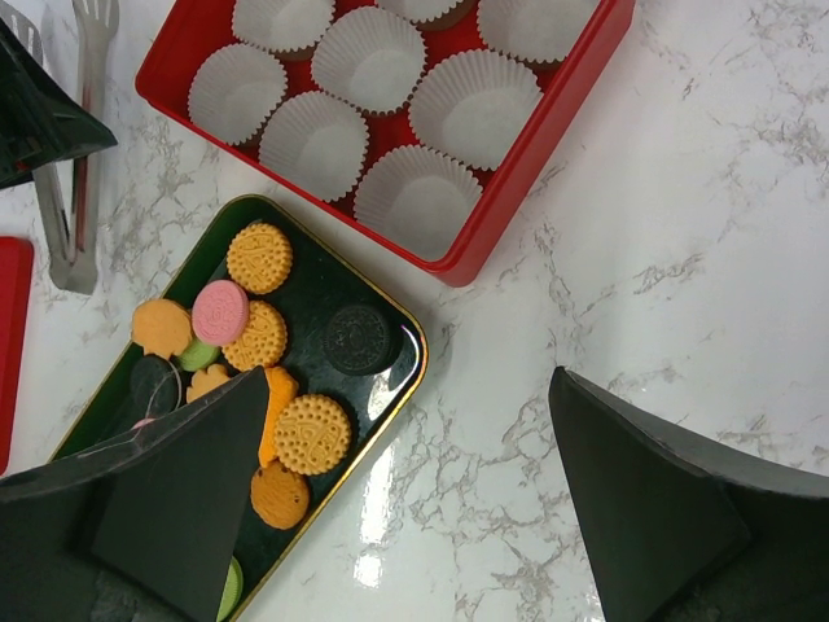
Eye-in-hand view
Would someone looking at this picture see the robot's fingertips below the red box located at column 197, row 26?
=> Yes.
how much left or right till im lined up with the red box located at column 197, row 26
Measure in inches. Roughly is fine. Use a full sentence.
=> For the fingers to line up with the red box located at column 197, row 26, the hand should shift 6 inches to the left.
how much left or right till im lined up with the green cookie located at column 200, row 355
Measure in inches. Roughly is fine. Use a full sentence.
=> For the fingers to line up with the green cookie located at column 200, row 355, the hand should shift 6 inches to the left.
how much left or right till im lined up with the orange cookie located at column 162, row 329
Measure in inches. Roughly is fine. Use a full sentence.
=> For the fingers to line up with the orange cookie located at column 162, row 329, the hand should shift 7 inches to the left.
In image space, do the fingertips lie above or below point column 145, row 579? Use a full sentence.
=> In the camera image, the fingertips are above point column 145, row 579.
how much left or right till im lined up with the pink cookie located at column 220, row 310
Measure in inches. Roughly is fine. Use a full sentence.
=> For the fingers to line up with the pink cookie located at column 220, row 310, the hand should shift 5 inches to the left.
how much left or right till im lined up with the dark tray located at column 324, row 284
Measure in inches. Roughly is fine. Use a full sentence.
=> For the fingers to line up with the dark tray located at column 324, row 284, the hand should shift 2 inches to the left.
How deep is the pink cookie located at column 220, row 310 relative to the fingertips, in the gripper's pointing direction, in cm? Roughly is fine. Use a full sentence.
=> Counting only the direction the gripper points, the pink cookie located at column 220, row 310 is ahead of the jaw tips by 14 centimeters.
